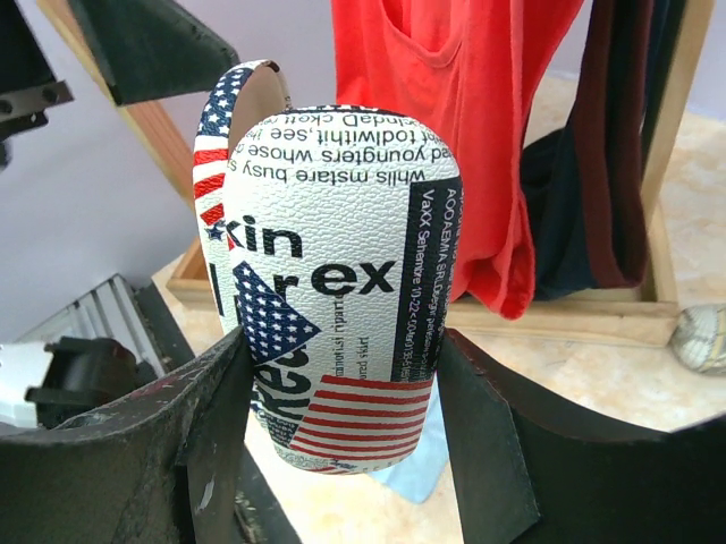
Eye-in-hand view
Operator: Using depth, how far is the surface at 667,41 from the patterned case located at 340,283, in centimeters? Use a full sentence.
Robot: distance from the surface at 667,41 to the patterned case located at 340,283 is roughly 32.6 cm
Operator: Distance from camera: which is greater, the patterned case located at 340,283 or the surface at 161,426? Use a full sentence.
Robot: Ranking the patterned case located at 340,283 and the surface at 161,426 by depth, the farther comes out as the patterned case located at 340,283.
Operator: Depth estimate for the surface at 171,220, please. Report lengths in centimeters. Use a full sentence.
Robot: The range from the camera to the surface at 171,220 is 71.1 cm.
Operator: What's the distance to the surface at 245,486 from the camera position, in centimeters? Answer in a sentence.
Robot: The distance between the camera and the surface at 245,486 comes out to 43.8 cm.
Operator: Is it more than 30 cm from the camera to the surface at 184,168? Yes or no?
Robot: yes
